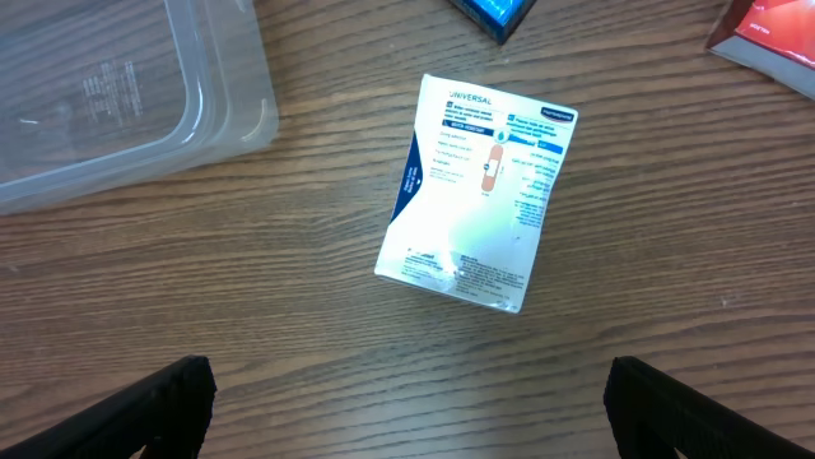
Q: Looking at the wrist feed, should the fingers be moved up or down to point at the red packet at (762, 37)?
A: Should be up.
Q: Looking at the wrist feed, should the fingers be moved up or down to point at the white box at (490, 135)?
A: Should be up.
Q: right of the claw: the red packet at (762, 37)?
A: yes
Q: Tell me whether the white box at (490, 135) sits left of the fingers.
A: no
